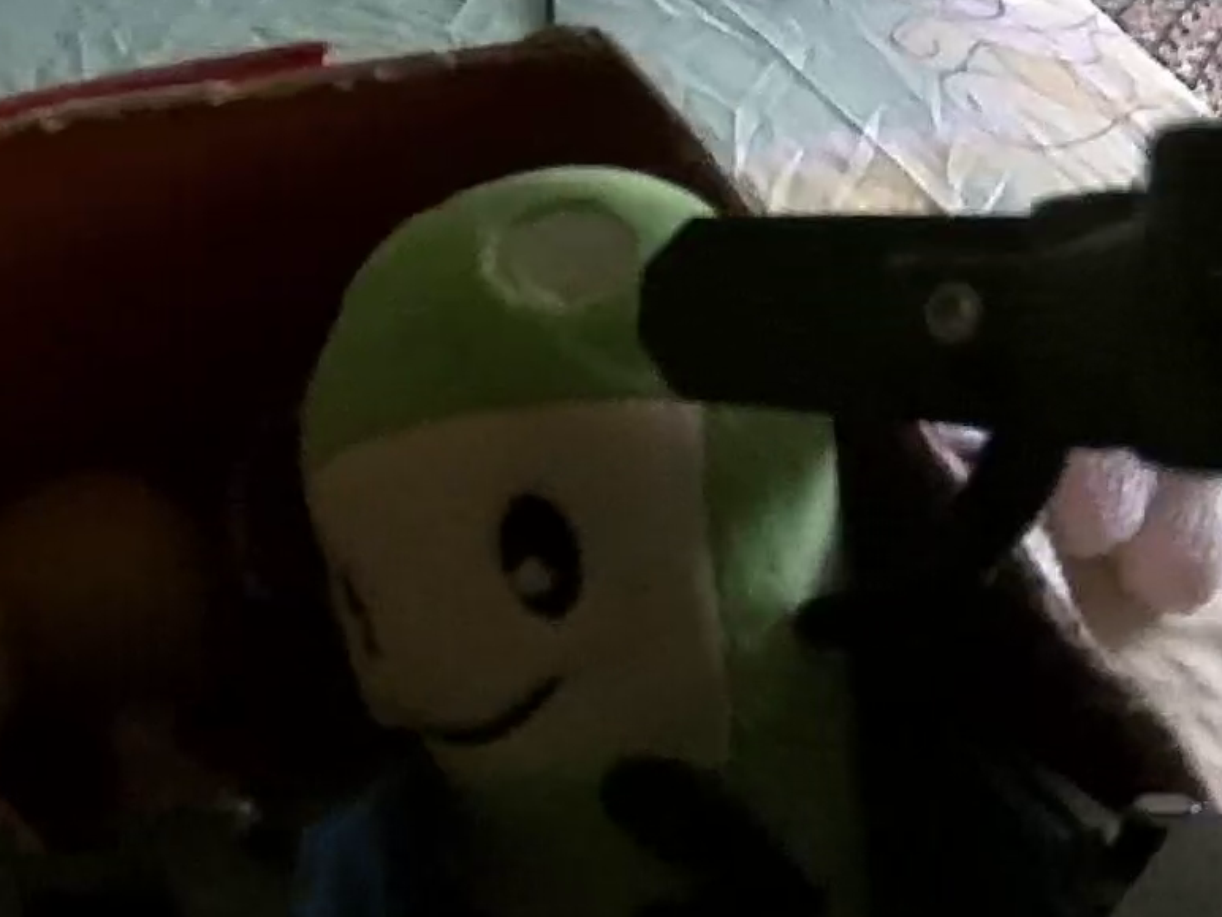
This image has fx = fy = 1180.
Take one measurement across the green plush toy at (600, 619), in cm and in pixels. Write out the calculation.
Physical size: about 5.4 cm
Edge pixels: (345, 638), (800, 605)
Apparent size = sqrt((800 - 345)^2 + (638 - 605)^2) = 456 px
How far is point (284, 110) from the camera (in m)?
0.177
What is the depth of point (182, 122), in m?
0.169
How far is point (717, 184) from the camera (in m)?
0.177
